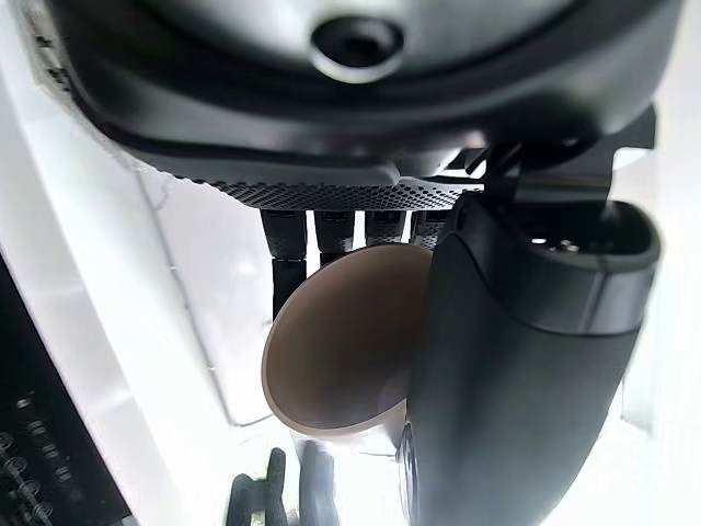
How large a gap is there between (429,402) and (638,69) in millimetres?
75

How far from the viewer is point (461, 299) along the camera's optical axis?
70mm

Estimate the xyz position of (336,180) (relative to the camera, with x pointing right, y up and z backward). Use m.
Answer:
(-0.006, 0.021, -0.071)

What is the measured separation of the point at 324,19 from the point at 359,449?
11.1 cm

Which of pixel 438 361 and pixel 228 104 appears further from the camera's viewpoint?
pixel 438 361

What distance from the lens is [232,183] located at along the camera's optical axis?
0.253ft

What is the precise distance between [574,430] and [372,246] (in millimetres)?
101

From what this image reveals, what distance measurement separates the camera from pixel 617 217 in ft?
0.19

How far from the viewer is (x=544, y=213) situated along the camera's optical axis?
0.187 ft

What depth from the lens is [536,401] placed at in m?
0.07

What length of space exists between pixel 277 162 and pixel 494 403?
6.6 cm

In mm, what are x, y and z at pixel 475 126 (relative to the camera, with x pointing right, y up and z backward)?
(18, 25, -54)

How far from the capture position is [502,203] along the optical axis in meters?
0.06

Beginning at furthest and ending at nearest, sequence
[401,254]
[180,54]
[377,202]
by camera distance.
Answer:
1. [401,254]
2. [377,202]
3. [180,54]

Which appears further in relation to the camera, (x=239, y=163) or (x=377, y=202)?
(x=377, y=202)

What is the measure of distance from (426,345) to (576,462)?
0.04 metres

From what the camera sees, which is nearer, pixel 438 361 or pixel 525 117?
pixel 525 117

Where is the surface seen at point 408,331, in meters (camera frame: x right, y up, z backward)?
(0.019, -0.024, -0.148)

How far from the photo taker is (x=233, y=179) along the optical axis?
73 millimetres

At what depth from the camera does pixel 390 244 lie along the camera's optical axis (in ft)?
0.48

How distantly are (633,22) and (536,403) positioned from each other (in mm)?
62

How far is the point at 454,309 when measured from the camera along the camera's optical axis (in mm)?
73

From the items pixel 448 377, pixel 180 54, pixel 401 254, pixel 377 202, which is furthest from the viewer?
pixel 401 254
